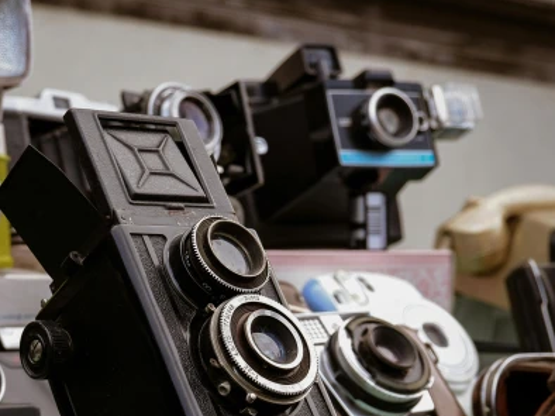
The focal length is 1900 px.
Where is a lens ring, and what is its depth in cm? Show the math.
Position in the image: (242, 364)
Edges: (219, 306), (304, 395)
Size in the image = √((304 − 219)² + (395 − 306)²) = 123 px
Physical size ≈ 3.7 cm
Distance = focal length × physical size ÷ size in the image = 1900 × 3.7 ÷ 123 = 57.2 cm
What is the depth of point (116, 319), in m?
0.57
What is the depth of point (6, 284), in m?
0.81
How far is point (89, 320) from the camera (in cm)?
58.5
